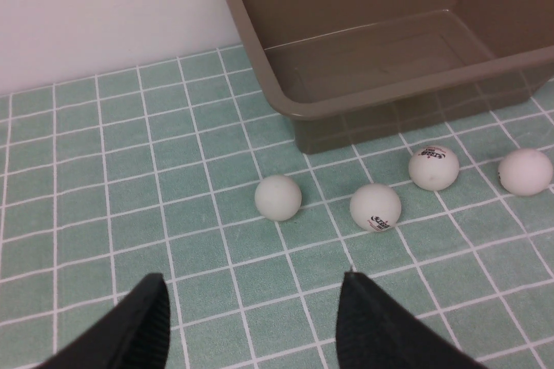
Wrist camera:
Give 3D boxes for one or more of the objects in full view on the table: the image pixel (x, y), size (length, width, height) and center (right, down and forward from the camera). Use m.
1. white ball: [375, 207]; [0.038, 0.030, 0.038]; [0.079, 0.025, 0.388] m
2. white ball: [278, 198]; [0.039, 0.028, 0.038]; [0.001, 0.015, 0.396] m
3. white ball: [523, 172]; [0.037, 0.029, 0.036]; [0.207, -0.006, 0.411] m
4. white ball: [431, 167]; [0.038, 0.028, 0.040]; [0.132, -0.009, 0.411] m

